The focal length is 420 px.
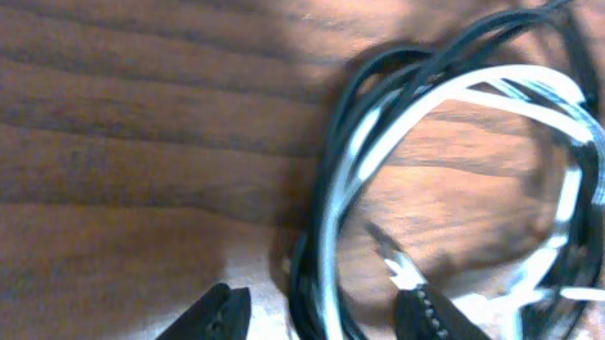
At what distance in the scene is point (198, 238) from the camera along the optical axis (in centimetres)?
10.3

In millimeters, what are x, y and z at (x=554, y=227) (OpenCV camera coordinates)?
(97, 22, 156)

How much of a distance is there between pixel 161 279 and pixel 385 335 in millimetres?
70

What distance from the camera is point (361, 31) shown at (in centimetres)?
11.6

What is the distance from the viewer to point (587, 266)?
0.501 feet

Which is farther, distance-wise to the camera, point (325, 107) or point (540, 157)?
point (540, 157)

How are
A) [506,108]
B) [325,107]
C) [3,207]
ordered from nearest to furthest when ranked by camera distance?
[3,207] < [325,107] < [506,108]

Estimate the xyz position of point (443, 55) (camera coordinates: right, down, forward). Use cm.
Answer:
(4.1, -3.3, 11.8)

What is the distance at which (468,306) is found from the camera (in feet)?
0.46

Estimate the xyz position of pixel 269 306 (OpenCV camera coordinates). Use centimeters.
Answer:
(-0.9, 3.6, 11.2)

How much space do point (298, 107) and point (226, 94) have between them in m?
0.02

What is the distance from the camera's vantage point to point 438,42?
127 millimetres

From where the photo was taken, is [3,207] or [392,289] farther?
[392,289]

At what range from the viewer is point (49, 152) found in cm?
9.0

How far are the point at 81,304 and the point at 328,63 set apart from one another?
83 mm

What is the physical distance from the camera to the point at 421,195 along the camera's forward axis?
5.08 inches

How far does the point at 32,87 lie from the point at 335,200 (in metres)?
0.07

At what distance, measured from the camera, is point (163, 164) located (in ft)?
0.32

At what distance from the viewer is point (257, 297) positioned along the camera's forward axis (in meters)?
0.11

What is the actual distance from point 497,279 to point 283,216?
8.7 cm

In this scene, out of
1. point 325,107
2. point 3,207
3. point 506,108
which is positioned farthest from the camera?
point 506,108

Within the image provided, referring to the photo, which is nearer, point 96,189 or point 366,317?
point 96,189

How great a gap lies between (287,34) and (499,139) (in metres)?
0.08
